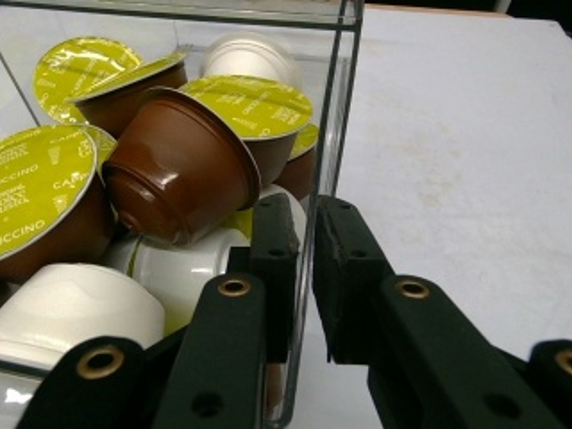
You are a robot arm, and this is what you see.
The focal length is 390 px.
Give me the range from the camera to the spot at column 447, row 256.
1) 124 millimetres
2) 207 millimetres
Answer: 2
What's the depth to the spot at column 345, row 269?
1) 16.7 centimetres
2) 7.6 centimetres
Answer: 2
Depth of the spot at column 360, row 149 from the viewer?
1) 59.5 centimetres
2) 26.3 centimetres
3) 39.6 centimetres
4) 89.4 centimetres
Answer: 2
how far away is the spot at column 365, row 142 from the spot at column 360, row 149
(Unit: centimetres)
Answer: 0.9 centimetres
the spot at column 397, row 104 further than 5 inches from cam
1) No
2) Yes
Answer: 2
